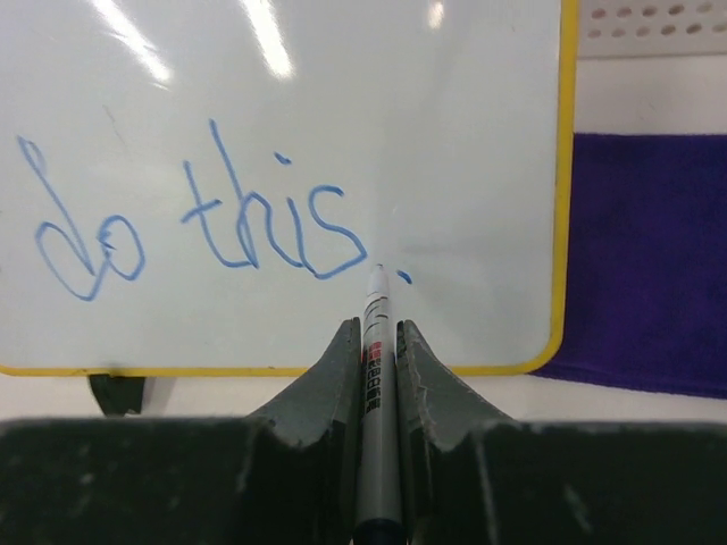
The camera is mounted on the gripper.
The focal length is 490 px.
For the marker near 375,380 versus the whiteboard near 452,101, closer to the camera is the marker.
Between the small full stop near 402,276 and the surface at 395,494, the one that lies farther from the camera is the small full stop near 402,276.
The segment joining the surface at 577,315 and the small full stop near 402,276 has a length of 0.106 m.
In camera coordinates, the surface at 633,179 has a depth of 0.278 m.
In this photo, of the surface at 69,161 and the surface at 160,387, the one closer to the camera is the surface at 69,161.
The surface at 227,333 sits 0.263 m from the camera.
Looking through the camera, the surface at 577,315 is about 0.257 m away.
